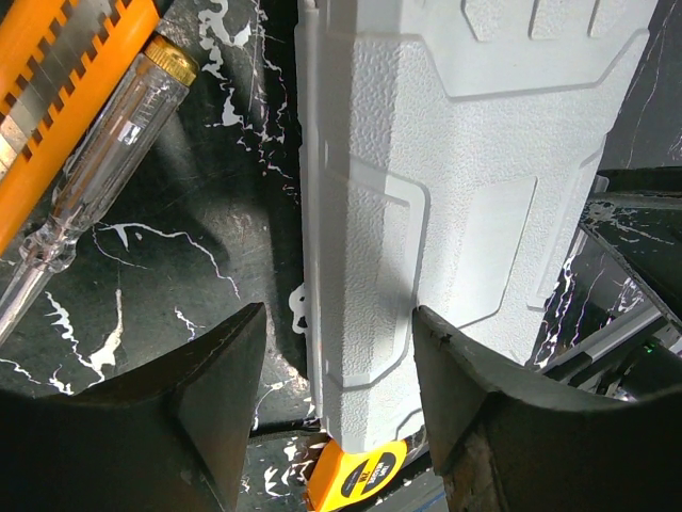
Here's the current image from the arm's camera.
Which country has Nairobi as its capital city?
Kenya
whether pixel (586, 47) is farther from the viewer than pixel (203, 357)
Reply YES or NO.
YES.
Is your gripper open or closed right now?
My gripper is open, with a clear gap between its two fingers.
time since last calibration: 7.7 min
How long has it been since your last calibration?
It has been 7.7 minutes since my last calibration.
I wonder if pixel (372, 303) is further away from the camera than pixel (648, 101). Reply YES or NO.
NO.
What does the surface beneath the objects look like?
It is a dark, black surface with white marble-like veins running across it.
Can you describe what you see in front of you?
A pale, textured plastic case lies on a black marble-patterned surface, near the two dark fingers of my gripper. To the left are a clear-handled screwdriver with a gold-coloured cap and an orange object with a slotted edge. A yellow-orange item with a dark label is partly visible near the bottom.
How far into the scene is the point at (48, 91), counting from the camera, in cm?
It's roughly 10.1 cm from the lens.
